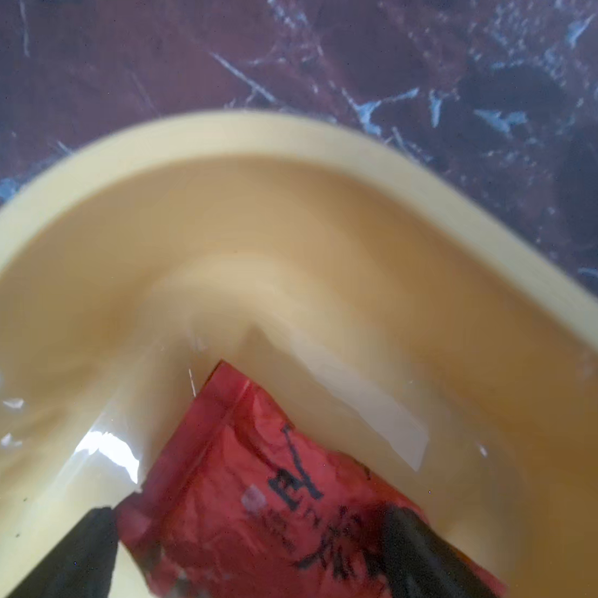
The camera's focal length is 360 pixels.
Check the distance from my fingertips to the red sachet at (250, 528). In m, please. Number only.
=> 0.007
